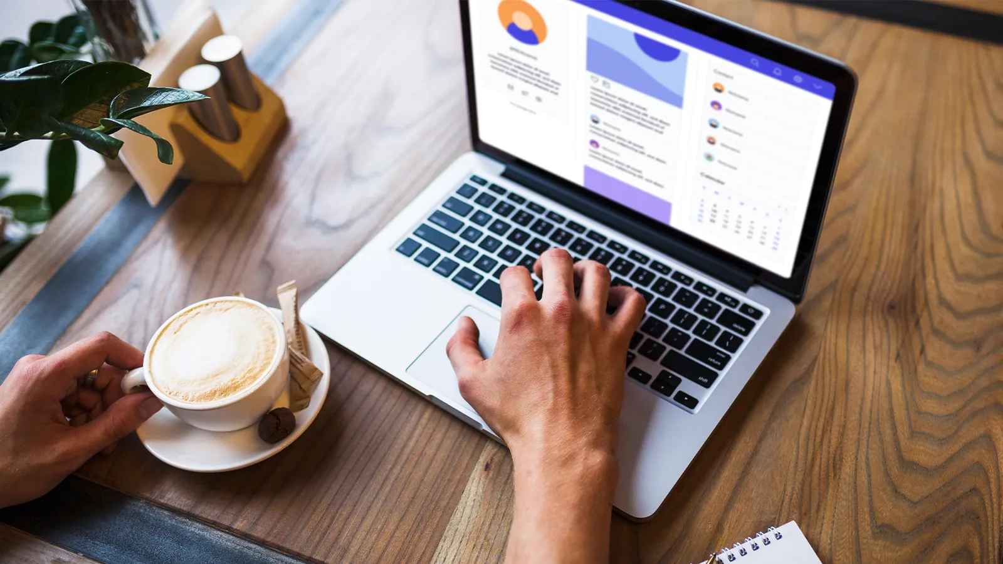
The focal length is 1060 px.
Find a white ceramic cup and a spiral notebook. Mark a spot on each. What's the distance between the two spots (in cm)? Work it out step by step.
White ceramic cup: pixel (232, 405), depth: about 70.6 cm
Spiral notebook: pixel (770, 548), depth: about 70.4 cm
Offset across the image: about 37.0 cm
Depth offset = 70.6 - 70.4 = 0.2 cm
Distance = sqrt(offset across the image^2 + depth offset^2) = sqrt(37.0^2 + 0.2^2) = 37.0 cm
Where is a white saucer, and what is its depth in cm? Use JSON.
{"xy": [232, 443], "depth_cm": 74.6}
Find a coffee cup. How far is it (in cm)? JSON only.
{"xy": [215, 365], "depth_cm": 72.4}
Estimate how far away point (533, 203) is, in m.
0.895
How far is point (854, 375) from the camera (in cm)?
79.2
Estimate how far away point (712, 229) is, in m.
0.818
